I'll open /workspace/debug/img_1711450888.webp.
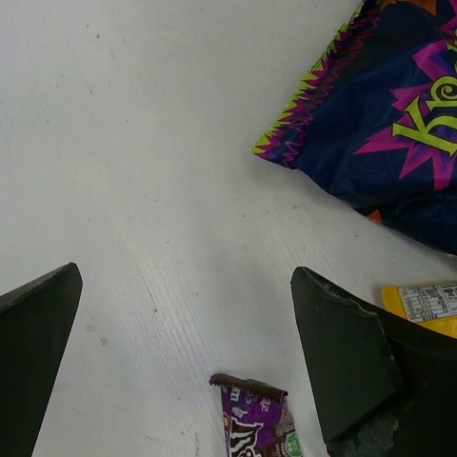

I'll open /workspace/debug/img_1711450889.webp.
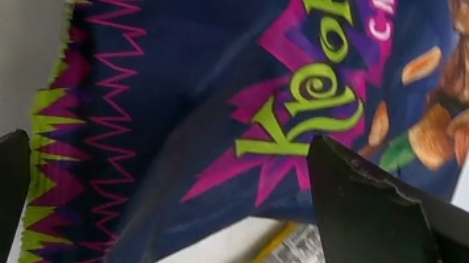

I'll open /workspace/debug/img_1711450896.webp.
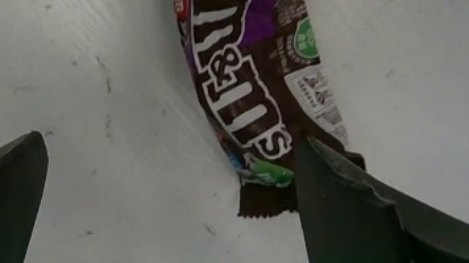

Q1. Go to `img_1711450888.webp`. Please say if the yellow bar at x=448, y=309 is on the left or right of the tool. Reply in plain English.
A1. In the photo, the yellow bar at x=448, y=309 is found to the right of the gripper.

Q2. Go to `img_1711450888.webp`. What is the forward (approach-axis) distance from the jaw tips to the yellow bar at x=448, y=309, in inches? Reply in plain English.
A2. Along the gripper's pointing direction, the yellow bar at x=448, y=309 lies ahead of the fingertips by 1.2 in.

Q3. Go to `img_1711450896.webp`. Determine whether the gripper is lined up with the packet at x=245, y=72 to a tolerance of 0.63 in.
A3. Nope.

